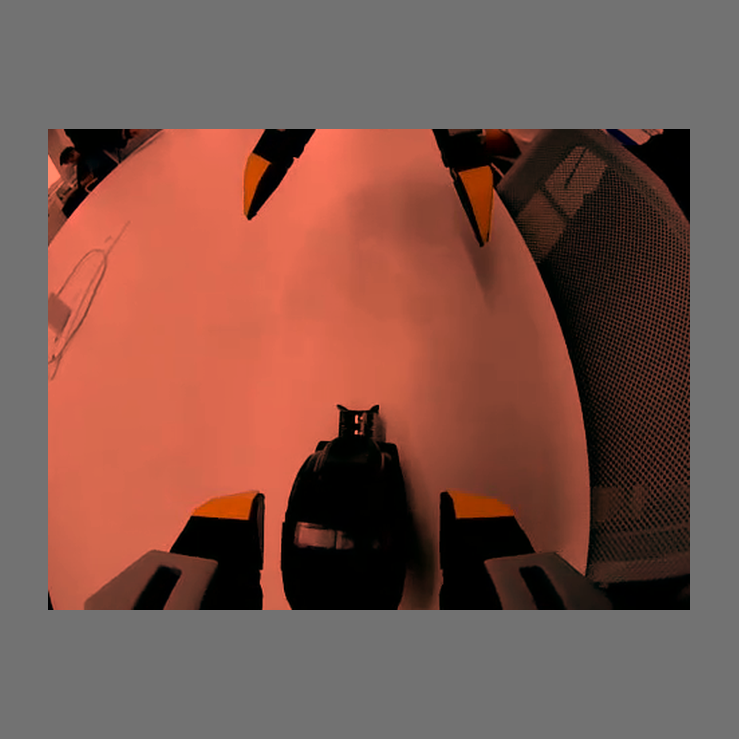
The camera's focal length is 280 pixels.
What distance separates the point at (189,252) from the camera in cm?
25.4cm or so.
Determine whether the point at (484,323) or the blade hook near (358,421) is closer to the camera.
Should be the blade hook near (358,421).
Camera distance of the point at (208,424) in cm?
About 17.9cm.
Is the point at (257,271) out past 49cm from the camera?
no
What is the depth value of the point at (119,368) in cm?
Depth: 20.0cm.
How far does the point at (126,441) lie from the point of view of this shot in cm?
Maybe 17.1cm.
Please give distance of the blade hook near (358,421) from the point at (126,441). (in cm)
I'd say 20.4cm.
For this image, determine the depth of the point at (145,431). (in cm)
Close to 17.6cm.
